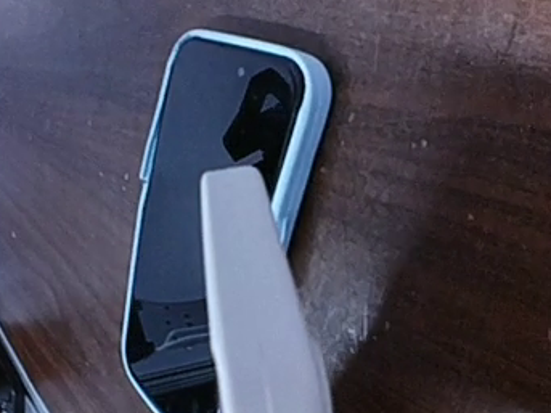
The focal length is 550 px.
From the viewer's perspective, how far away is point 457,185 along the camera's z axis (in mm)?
130

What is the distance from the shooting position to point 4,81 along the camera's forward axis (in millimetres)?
429

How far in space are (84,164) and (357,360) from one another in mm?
202

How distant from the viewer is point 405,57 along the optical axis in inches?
5.53

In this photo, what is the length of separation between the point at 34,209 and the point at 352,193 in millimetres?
277

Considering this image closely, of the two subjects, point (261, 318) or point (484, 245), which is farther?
point (484, 245)

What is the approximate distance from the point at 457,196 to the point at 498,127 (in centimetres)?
2.0

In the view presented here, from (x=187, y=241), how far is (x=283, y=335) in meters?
0.135

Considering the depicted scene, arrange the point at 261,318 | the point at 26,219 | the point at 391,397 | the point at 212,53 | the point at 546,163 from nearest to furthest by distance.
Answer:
the point at 261,318, the point at 546,163, the point at 391,397, the point at 212,53, the point at 26,219

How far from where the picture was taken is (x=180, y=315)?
0.649 feet

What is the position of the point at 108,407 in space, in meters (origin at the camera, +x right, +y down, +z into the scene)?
(-0.091, 0.108, 0.272)

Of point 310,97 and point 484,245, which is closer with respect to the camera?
point 484,245

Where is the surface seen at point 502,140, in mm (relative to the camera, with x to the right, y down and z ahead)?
(53, -16, 121)

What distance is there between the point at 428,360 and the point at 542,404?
0.033m

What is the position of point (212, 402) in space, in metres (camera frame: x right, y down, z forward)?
(-0.022, 0.069, 0.183)

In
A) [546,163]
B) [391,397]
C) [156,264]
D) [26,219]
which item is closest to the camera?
[546,163]

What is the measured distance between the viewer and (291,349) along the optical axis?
0.061 m

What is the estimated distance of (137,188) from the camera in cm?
24.6

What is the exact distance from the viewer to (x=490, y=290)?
4.80 inches

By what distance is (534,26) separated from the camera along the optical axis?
0.114m

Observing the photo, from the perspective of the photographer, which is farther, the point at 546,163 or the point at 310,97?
the point at 310,97

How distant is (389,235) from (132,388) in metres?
0.168

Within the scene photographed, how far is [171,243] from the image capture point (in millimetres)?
201
